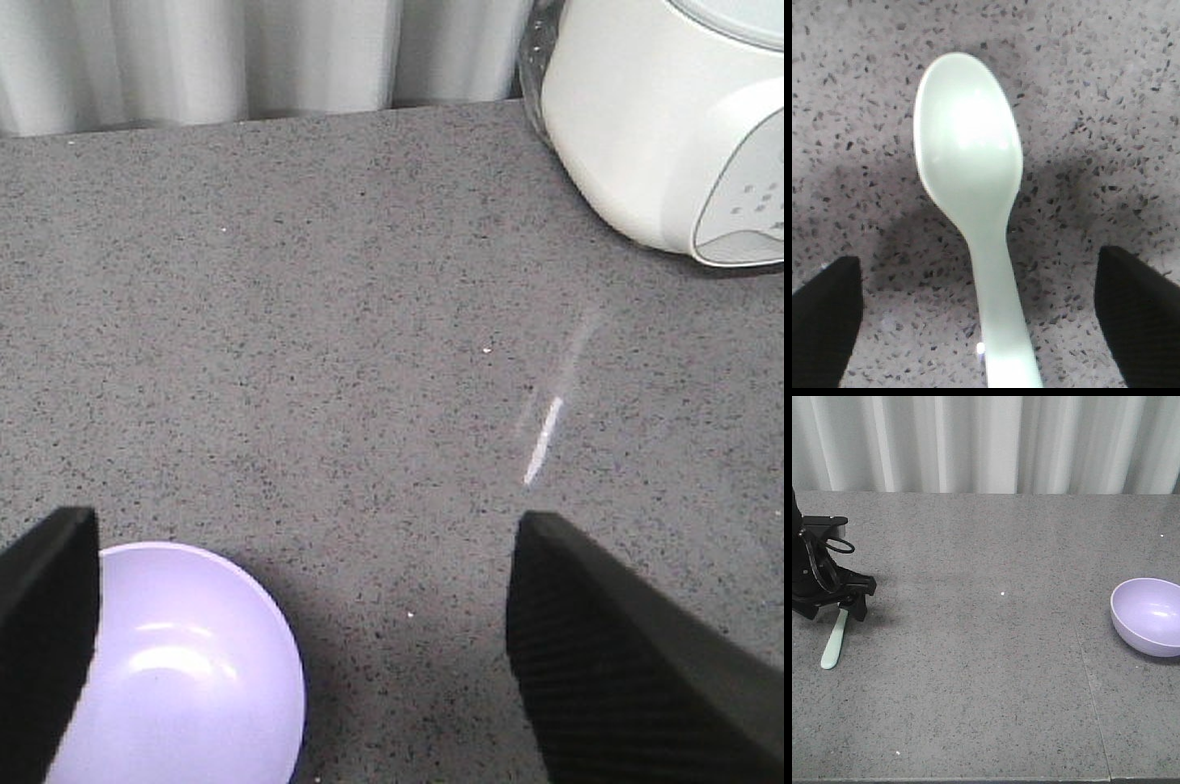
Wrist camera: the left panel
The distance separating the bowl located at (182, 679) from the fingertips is 28 cm.
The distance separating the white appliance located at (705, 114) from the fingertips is 42 cm.
